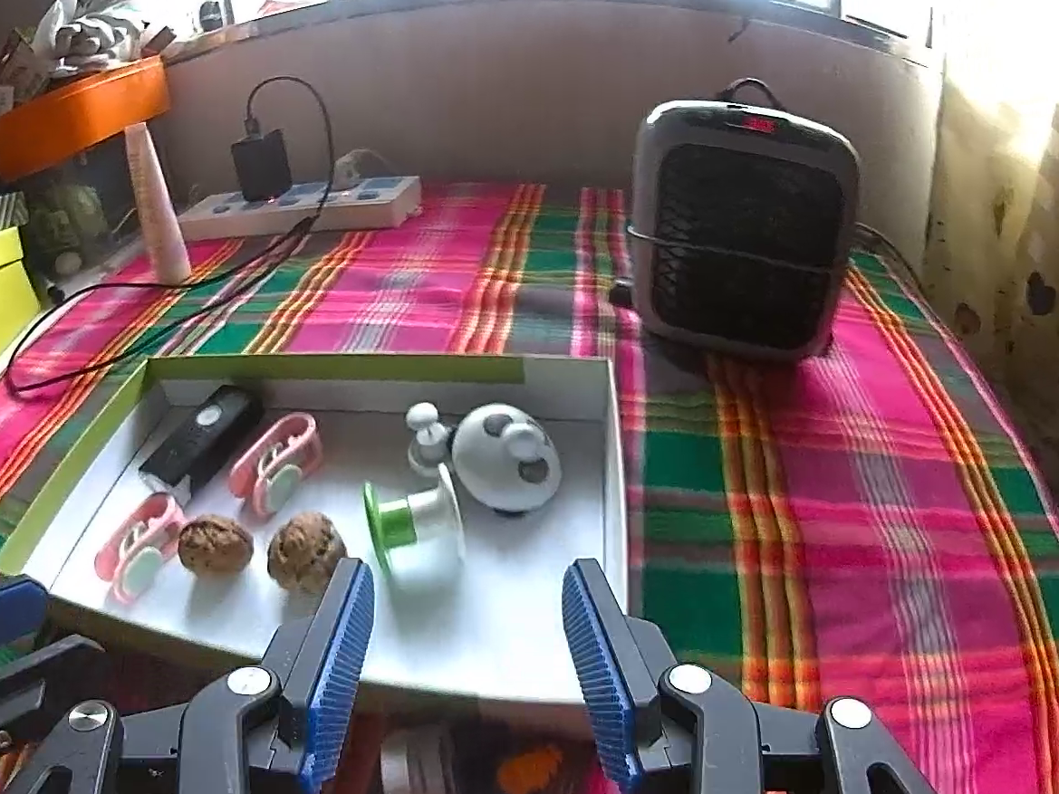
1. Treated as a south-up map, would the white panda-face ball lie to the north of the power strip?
yes
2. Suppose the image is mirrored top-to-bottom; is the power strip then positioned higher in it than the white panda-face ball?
no
